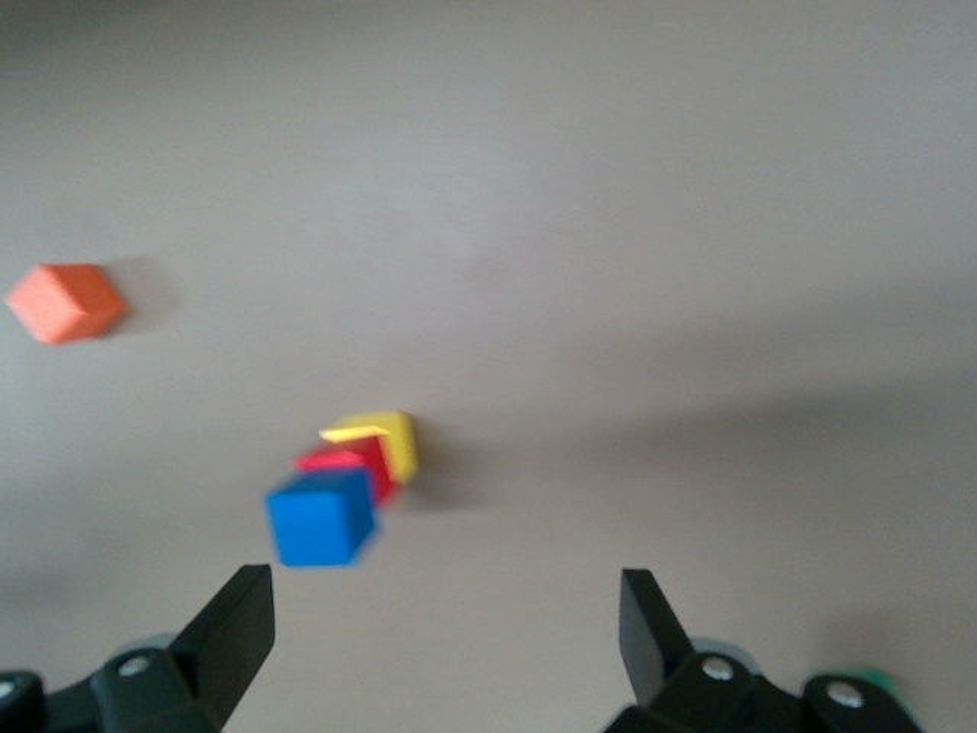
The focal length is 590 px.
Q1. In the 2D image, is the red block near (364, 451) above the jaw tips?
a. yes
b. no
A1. a

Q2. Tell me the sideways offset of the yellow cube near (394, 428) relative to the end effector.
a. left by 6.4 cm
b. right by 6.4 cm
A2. a

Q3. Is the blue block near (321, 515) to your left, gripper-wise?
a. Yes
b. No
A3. a

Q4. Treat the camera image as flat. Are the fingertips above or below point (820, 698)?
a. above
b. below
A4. a

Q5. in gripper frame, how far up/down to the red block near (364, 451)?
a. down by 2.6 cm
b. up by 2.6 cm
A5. a

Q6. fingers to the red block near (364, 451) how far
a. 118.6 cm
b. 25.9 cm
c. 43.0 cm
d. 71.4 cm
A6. b

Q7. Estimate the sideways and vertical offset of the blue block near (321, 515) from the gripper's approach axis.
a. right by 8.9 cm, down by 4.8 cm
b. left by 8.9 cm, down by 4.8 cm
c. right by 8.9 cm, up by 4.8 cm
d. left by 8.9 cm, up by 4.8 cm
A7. b

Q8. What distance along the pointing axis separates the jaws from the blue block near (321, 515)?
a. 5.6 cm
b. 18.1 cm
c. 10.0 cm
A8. b

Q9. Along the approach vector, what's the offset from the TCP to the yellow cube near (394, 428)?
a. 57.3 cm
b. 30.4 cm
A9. b

